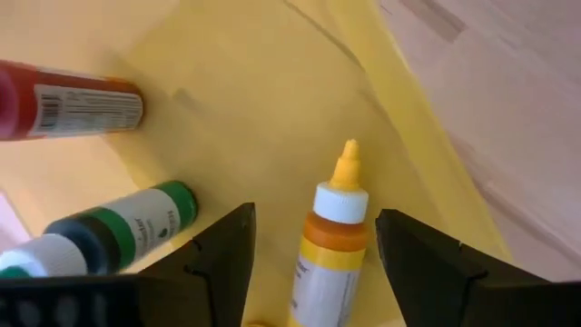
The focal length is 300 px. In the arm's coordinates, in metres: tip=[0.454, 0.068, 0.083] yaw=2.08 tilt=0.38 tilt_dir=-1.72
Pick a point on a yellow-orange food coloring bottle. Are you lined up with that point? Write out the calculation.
Yellow-orange food coloring bottle: at (328, 241)
Going straight down, the gripper lands at: (337, 195)
Offset right in the picture ~ -0.003 m
Offset up in the picture ~ -0.022 m
Picture right, in the arm's axes = (cos(yaw), sin(yaw)) = (cos(2.08), sin(2.08)) = (-0.487, 0.873)
Picture up, in the arm's axes = (-sin(yaw), cos(yaw)) = (-0.873, -0.487)
Move = offset right * picture right + offset up * picture up = -0.003 * (-0.487, 0.873) + (-0.022) * (-0.873, -0.487) = (0.021, 0.008) m
Target = tip + move = (0.454, 0.068) + (0.021, 0.008) = (0.475, 0.076) m
Distance to move = sqrt(0.021**2 + 0.008**2) = 0.022 m
Lined up (within 0.02 m)? 0.022 >= 0.02, so no
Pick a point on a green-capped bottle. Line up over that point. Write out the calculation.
Green-capped bottle: at (110, 231)
Going straight down, the gripper lands at: (337, 195)
Offset right in the picture ~ -0.093 m
Offset up in the picture ~ -0.012 m
Picture right, in the arm's axes = (cos(yaw), sin(yaw)) = (cos(2.08), sin(2.08)) = (-0.487, 0.873)
Picture up, in the arm's axes = (-sin(yaw), cos(yaw)) = (-0.873, -0.487)
Move = offset right * picture right + offset up * picture up = -0.093 * (-0.487, 0.873) + (-0.012) * (-0.873, -0.487) = (0.056, -0.075) m
Target = tip + move = (0.454, 0.068) + (0.056, -0.075) = (0.510, -0.007) m
Distance to move = sqrt(0.056**2 + (-0.075)**2) = 0.094 m
Lined up already (within 0.02 m)? 0.094 >= 0.02, so no
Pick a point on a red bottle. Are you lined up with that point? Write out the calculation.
Red bottle: at (69, 103)
Going straight down, the gripper lands at: (337, 195)
Offset right in the picture ~ -0.121 m
Offset up in the picture ~ 0.046 m
Picture right, in the arm's axes = (cos(yaw), sin(yaw)) = (cos(2.08), sin(2.08)) = (-0.487, 0.873)
Picture up, in the arm's axes = (-sin(yaw), cos(yaw)) = (-0.873, -0.487)
Move = offset right * picture right + offset up * picture up = -0.121 * (-0.487, 0.873) + 0.046 * (-0.873, -0.487) = (0.019, -0.128) m
Target = tip + move = (0.454, 0.068) + (0.019, -0.128) = (0.473, -0.060) m
Distance to move = sqrt(0.019**2 + (-0.128)**2) = 0.129 m
Lined up (within 0.02 m)? 0.129 >= 0.02, so no
